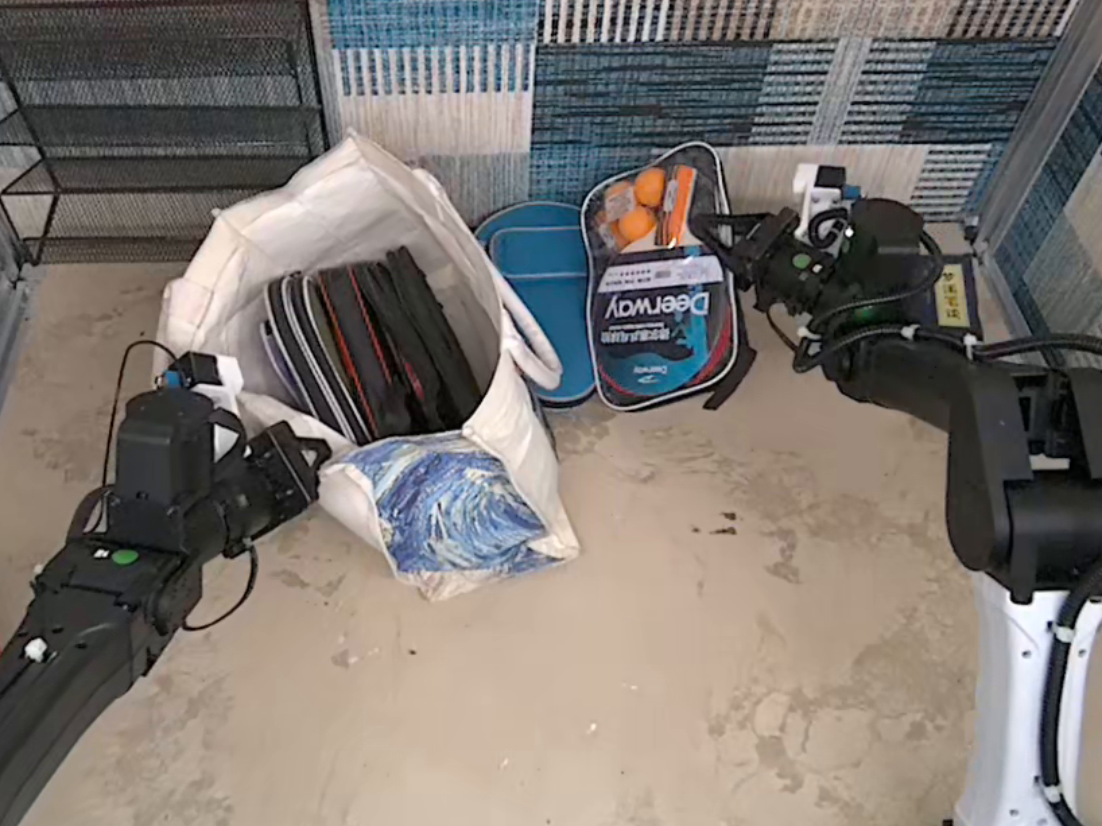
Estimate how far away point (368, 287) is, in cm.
96.3
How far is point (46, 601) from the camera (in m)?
0.58
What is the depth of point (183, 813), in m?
0.83
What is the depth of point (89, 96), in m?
1.11
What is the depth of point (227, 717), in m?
0.88
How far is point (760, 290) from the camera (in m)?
0.97
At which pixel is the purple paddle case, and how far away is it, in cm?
(295, 341), 89.1 cm
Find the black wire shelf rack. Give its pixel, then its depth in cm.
(101, 97), 111.0 cm
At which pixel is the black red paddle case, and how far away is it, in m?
(379, 348), 0.917 m
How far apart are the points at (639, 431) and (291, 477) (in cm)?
43.3
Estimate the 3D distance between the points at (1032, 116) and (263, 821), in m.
1.05
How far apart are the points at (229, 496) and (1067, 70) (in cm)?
95.1
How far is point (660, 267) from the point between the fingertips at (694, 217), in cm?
6.0
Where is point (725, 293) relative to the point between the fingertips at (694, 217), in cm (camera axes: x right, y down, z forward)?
1.8, 7.8, -5.0
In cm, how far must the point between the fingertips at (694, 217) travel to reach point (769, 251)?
10.5
